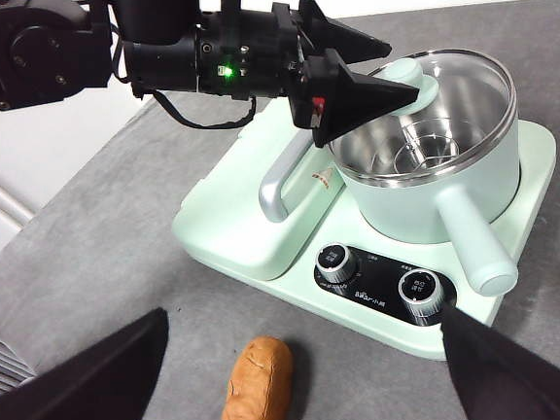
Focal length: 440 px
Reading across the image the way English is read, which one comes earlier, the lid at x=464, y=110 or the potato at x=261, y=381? The potato
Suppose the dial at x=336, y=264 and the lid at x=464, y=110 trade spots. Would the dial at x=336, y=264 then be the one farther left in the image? No
